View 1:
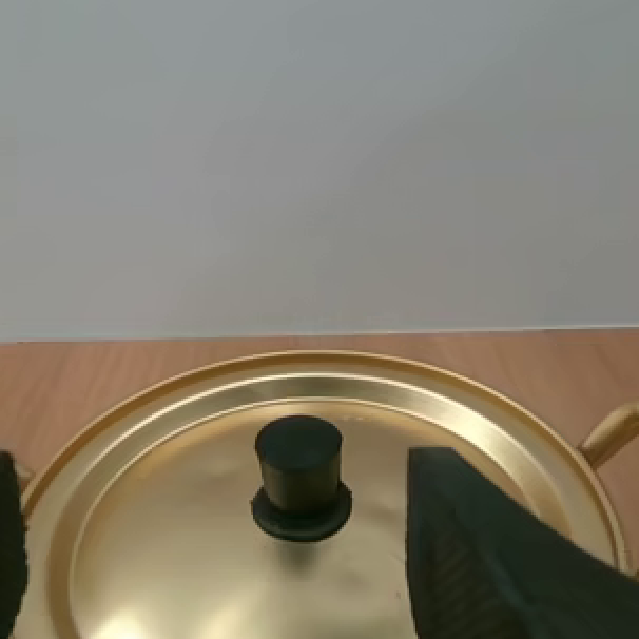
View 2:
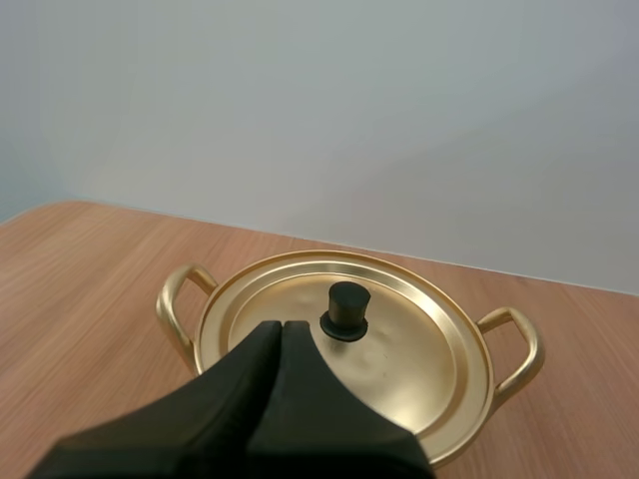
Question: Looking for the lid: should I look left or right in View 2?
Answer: Right.

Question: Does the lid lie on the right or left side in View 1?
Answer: Left.

